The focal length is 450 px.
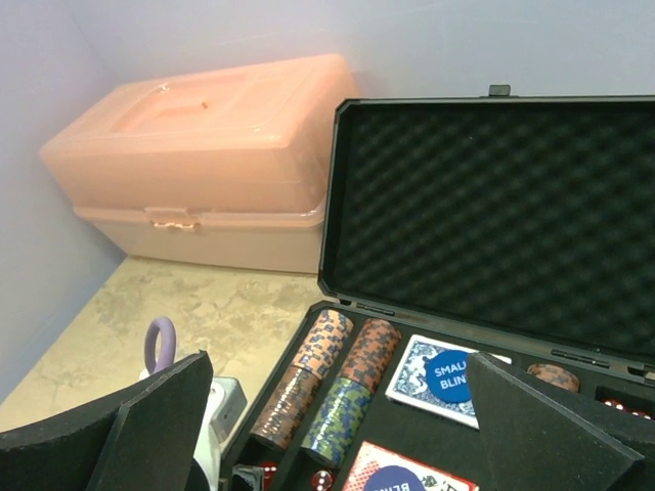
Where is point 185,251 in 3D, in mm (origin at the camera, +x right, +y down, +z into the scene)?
(-205, 8, 651)

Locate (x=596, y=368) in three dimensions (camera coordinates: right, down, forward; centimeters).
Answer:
(21.6, 9.9, 34.5)

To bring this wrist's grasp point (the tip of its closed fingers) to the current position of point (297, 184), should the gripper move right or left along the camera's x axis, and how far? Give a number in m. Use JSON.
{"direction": "left", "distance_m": 0.035}

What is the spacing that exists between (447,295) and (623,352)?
0.153 m

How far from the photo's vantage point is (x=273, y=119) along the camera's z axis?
473 mm

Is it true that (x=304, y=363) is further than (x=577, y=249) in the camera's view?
Yes

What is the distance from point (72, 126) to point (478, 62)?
55.3 cm

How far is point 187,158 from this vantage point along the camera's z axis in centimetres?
50.6

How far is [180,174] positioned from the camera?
1.726 ft

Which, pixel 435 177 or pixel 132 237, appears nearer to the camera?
pixel 435 177

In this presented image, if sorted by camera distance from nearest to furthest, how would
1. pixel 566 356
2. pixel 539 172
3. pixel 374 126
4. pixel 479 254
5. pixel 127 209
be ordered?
1. pixel 566 356
2. pixel 539 172
3. pixel 479 254
4. pixel 374 126
5. pixel 127 209

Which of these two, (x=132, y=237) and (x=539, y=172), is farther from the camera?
(x=132, y=237)

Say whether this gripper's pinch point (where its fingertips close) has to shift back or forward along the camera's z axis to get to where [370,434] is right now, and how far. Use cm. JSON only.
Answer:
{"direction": "forward", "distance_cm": 21.8}

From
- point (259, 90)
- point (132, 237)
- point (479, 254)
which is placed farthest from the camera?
point (132, 237)

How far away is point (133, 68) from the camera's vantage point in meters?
0.714

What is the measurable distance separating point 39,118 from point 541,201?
67.6 cm

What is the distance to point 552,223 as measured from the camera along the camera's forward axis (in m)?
0.379

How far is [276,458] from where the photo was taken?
0.389 metres

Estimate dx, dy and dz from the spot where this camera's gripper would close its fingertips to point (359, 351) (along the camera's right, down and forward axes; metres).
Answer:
(0.026, 0.060, 0.261)

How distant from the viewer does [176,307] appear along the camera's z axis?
63.0 centimetres

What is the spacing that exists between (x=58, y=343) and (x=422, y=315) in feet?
1.760

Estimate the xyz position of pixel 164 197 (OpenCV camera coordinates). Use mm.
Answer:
(-205, -60, 568)

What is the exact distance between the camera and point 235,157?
0.477 metres

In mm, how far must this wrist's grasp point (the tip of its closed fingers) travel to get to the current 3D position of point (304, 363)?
280

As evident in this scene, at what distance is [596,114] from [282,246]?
352mm

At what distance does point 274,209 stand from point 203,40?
0.984ft

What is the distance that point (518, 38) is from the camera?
478 mm
